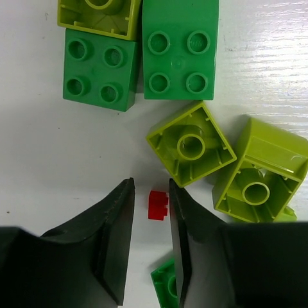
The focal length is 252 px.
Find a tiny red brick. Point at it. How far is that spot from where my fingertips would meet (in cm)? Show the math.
Where the fingertips would meet: pixel (150, 185), depth ≈ 14.9 cm
Tiny red brick: pixel (158, 205), depth ≈ 14.9 cm
Forward = object depth - fingertip depth = 14.9 - 14.9 = 0.0 cm
Right of the fingertips ≈ 0.4 cm
Down from the fingertips ≈ 1.2 cm
Total distance = √(forward² + right² + down²) = √(0.0² + 0.4² + 1.2²) = 1.3 cm
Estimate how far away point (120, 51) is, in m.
0.104
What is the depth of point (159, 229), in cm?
16.4
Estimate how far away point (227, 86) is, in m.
0.126
